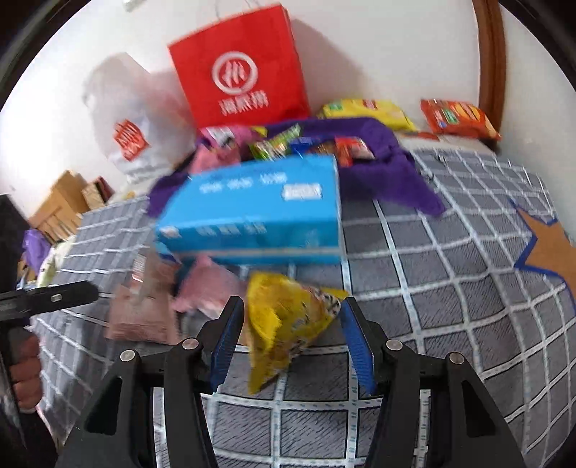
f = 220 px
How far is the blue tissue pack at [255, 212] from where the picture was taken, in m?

0.149 meters

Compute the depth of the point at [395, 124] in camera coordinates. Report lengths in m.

0.336 meters

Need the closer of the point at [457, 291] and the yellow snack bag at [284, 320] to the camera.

the yellow snack bag at [284, 320]

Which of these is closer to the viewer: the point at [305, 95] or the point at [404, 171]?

the point at [404, 171]

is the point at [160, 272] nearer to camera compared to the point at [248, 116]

yep

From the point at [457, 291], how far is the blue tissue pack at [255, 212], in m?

0.160 meters

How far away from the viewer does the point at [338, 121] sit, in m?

0.340 meters

